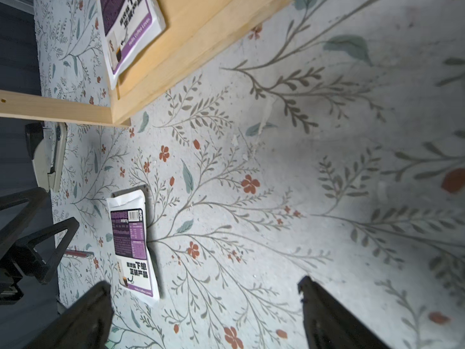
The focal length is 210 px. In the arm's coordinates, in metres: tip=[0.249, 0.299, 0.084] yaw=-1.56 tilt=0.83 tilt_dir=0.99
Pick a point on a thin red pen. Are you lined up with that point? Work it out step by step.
Thin red pen: pixel (77, 254)
Going straight down, the gripper lands at: (280, 246)
Gap right in the image ≈ -0.393 m
Gap up in the image ≈ -0.111 m
Image right, in the arm's axes = (cos(yaw), sin(yaw)) = (cos(-1.56), sin(-1.56)) = (0.011, -1.000)
Image up, in the arm's axes = (-sin(yaw), cos(yaw)) = (1.000, 0.011)
Move = gap right × image right + gap up × image up = -0.393 × (0.011, -1.000) + (-0.111) × (1.000, 0.011) = (-0.115, 0.392) m
New position = tip + move = (0.249, 0.299) + (-0.115, 0.392) = (0.134, 0.691) m
Length of the move = √((-0.115)² + 0.392²) = 0.409 m
Lined up (within 0.02 m)? 0.409 ≥ 0.02, so no
